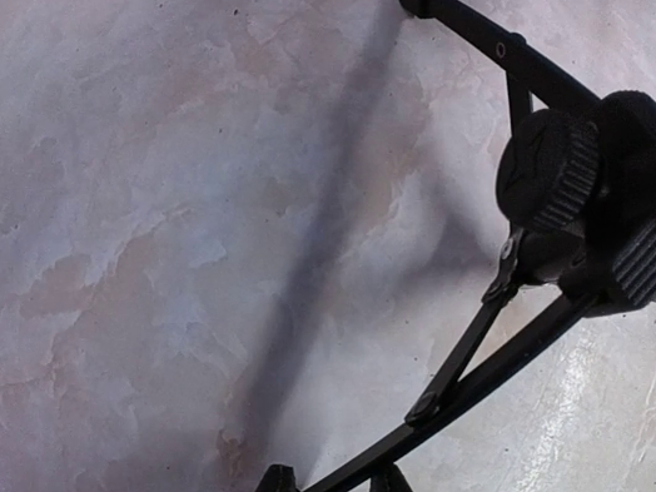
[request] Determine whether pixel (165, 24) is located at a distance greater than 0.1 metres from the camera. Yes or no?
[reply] Yes
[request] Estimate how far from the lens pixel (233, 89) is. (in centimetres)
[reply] Approx. 13.5 centimetres
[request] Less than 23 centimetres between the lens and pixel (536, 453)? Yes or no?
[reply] Yes
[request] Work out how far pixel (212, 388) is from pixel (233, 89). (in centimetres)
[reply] Approx. 9.2 centimetres
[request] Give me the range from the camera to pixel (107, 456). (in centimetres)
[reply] Approx. 10.7 centimetres
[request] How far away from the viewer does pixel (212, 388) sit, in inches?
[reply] Approx. 4.5 inches
